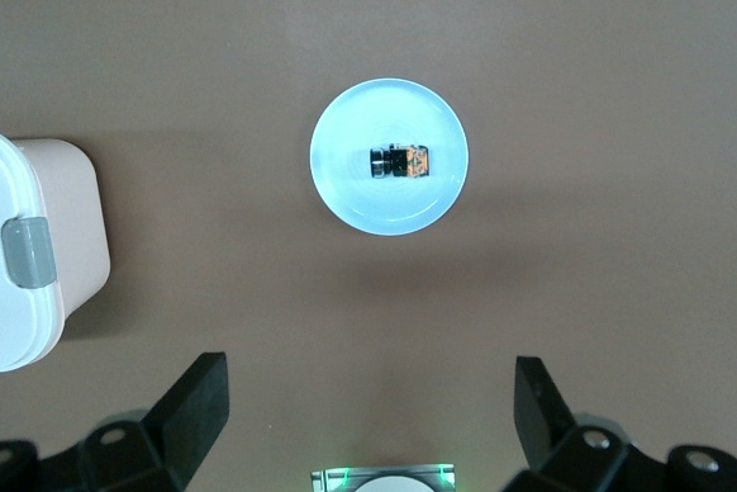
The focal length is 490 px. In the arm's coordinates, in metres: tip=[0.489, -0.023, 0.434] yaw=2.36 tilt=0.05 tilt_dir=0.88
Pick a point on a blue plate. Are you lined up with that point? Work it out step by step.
Blue plate: at (381, 112)
Spot straight below the gripper: (394, 180)
Error right in the image ≈ -0.014 m
Error up in the image ≈ 0.082 m
Image right, in the arm's axes = (cos(yaw), sin(yaw)) = (cos(2.36), sin(2.36)) = (-0.710, 0.704)
Image up, in the arm's axes = (-sin(yaw), cos(yaw)) = (-0.704, -0.710)
Move = error right × image right + error up × image up = -0.014 × (-0.710, 0.704) + 0.082 × (-0.704, -0.710) = (-0.048, -0.068) m
Goal = tip + move = (0.489, -0.023) + (-0.048, -0.068) = (0.441, -0.091) m
Distance to move = √((-0.048)² + (-0.068)²) = 0.083 m
Lined up (within 0.02 m)? 0.083 ≥ 0.02, so no
